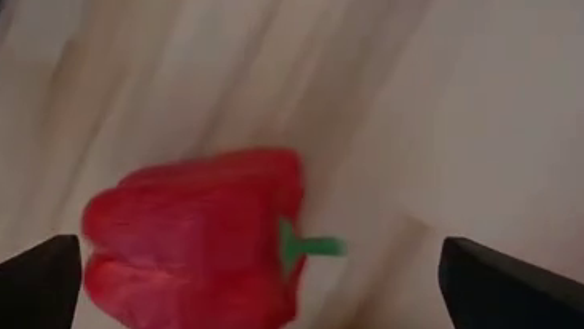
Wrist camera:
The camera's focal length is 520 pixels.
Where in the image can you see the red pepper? (195, 249)
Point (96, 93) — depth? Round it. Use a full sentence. From the viewpoint of this photo, point (96, 93) is 21 centimeters away.
